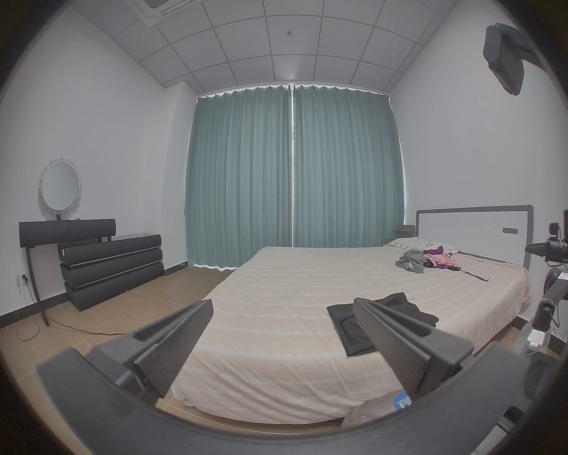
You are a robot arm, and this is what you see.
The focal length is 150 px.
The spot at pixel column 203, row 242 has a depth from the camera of 213 cm.
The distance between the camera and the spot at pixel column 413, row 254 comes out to 81 cm.
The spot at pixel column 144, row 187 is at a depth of 162 cm.
